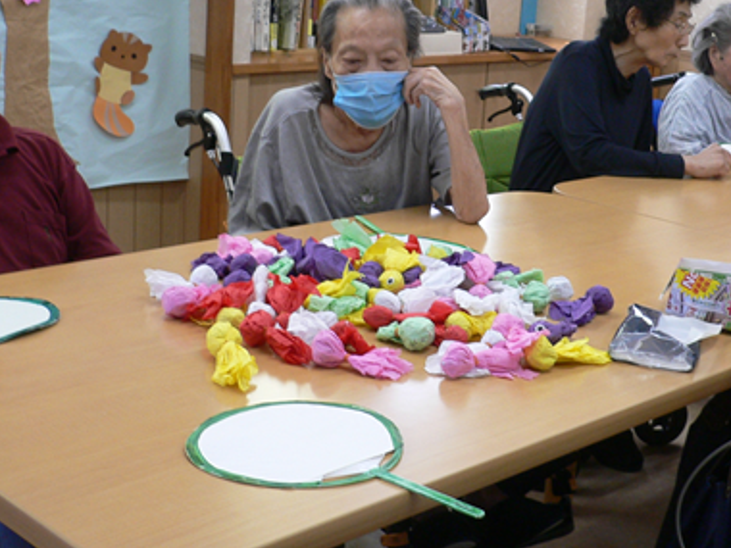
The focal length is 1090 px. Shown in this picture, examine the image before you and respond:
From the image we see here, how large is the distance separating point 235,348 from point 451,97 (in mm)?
981

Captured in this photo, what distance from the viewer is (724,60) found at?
3144 millimetres

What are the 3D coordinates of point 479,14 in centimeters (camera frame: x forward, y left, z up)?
(511, -54, 123)

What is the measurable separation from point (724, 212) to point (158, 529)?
1.79 m

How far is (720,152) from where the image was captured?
2826 mm

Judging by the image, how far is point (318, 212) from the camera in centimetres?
232

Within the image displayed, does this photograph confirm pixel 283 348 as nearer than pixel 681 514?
Yes

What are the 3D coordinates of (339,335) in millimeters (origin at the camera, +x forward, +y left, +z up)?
(1542, 36, -86)

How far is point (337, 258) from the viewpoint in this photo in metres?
1.81

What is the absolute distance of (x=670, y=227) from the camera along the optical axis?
7.58ft

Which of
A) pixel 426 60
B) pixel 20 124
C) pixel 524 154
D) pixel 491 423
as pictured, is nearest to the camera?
pixel 491 423

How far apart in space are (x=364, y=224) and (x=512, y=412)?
86 centimetres

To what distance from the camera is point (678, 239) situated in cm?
222

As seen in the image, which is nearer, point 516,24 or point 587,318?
point 587,318

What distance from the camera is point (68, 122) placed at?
3847 mm

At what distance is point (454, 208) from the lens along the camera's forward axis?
226 centimetres

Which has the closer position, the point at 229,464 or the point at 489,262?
the point at 229,464

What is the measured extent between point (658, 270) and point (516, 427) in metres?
0.78

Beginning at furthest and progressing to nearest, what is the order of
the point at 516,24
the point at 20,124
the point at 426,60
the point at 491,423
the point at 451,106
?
the point at 516,24 → the point at 426,60 → the point at 20,124 → the point at 451,106 → the point at 491,423

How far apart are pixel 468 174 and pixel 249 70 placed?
2068mm

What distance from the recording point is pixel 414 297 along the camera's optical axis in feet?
5.39

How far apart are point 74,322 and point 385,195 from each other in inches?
36.6

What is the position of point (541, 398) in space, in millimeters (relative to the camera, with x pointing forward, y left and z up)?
(1422, -229, -163)
